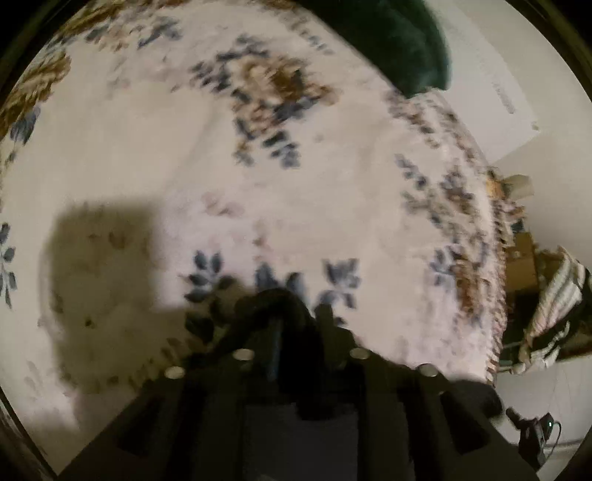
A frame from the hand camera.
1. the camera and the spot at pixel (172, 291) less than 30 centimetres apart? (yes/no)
Yes
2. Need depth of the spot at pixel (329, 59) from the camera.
About 30.6 centimetres
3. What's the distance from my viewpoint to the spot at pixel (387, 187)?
About 27.2 centimetres
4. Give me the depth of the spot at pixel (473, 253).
About 38.1 centimetres
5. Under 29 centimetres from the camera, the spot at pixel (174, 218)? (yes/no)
Yes
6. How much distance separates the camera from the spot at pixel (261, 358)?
About 7.7 centimetres
